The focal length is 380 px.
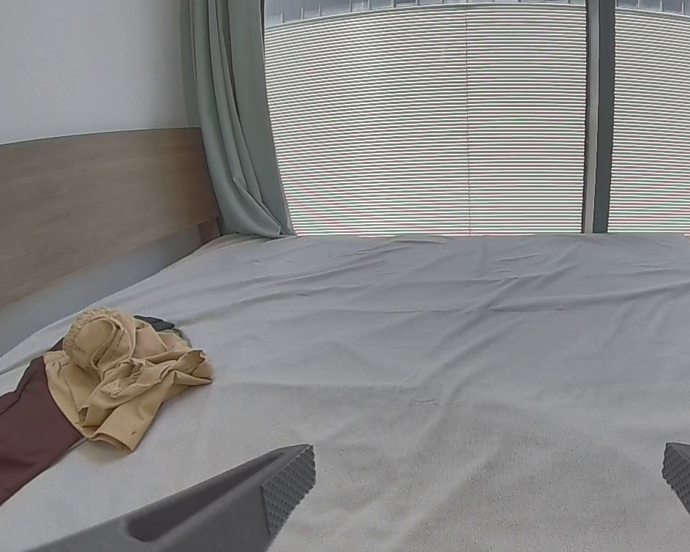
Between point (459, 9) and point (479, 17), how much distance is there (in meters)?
0.087

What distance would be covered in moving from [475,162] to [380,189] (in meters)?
0.410

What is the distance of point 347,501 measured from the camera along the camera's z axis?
0.406 meters

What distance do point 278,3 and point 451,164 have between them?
1.024 metres

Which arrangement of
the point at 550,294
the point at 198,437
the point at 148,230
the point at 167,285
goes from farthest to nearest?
1. the point at 148,230
2. the point at 167,285
3. the point at 550,294
4. the point at 198,437

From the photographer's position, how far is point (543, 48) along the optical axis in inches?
46.86

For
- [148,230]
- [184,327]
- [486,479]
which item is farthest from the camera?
[148,230]

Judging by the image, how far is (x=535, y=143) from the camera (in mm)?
1320

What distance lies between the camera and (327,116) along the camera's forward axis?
5.044 ft

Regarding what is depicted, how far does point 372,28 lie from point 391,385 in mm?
1394

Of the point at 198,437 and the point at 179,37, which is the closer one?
the point at 198,437

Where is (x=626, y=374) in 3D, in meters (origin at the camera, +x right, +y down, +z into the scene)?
(0.422, 0.164, 0.467)

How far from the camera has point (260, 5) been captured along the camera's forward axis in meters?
1.411

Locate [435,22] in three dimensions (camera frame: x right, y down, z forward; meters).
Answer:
(0.287, -0.995, 1.292)

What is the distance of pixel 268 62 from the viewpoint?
1540mm

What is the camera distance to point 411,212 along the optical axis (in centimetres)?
156.4

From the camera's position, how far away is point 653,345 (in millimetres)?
513

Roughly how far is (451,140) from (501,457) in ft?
4.252

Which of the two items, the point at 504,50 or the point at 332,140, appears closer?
the point at 504,50

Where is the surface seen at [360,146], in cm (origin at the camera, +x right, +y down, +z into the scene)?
(4.5, -52.4, 153.9)

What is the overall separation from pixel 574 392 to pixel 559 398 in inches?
1.15

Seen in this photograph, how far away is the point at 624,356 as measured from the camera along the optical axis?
0.512m
